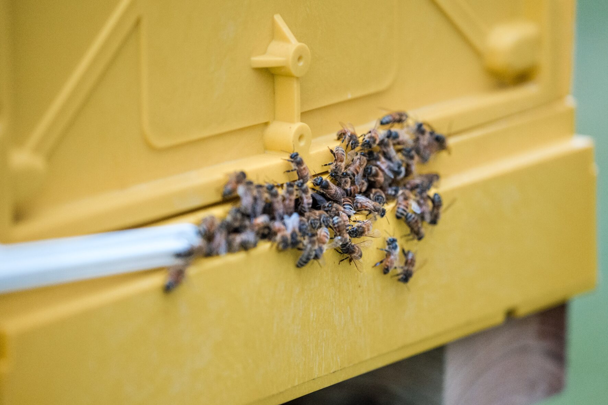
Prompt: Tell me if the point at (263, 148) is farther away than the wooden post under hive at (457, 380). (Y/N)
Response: N

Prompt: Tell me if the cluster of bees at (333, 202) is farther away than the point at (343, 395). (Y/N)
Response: N

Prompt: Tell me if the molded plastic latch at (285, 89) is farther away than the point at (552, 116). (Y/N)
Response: N

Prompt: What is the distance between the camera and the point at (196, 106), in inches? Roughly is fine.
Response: 16in

